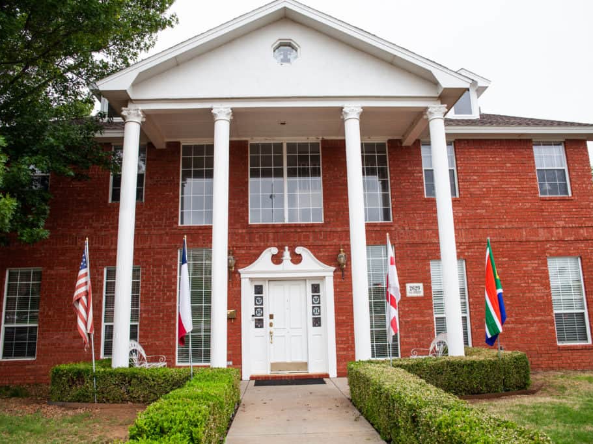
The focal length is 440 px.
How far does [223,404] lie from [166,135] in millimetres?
7961

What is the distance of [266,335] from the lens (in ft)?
37.1

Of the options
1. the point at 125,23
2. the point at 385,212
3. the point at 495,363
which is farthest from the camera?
the point at 385,212

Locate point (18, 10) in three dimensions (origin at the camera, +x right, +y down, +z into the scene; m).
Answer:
(-5.75, -4.39, 9.20)

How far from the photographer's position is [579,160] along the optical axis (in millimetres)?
12643

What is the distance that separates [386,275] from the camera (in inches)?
464

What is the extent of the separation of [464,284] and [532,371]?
8.75 ft

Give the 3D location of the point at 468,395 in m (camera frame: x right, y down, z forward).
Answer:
(3.29, 3.31, 8.47)

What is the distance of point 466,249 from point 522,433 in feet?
28.5

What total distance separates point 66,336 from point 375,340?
790cm

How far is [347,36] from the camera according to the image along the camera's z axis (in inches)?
396

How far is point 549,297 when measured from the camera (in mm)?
11823

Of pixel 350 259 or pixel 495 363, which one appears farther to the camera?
pixel 350 259

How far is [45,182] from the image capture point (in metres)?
12.2

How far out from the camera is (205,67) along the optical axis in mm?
10111

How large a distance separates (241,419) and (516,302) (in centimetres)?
818

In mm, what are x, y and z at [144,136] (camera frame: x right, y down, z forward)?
(-4111, -2311, 12050)

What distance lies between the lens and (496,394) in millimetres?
8560

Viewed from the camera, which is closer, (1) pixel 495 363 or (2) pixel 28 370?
(1) pixel 495 363

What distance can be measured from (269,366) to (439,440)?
741 cm

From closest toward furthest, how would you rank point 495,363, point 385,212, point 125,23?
point 495,363, point 125,23, point 385,212

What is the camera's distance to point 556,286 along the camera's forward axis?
1200 cm
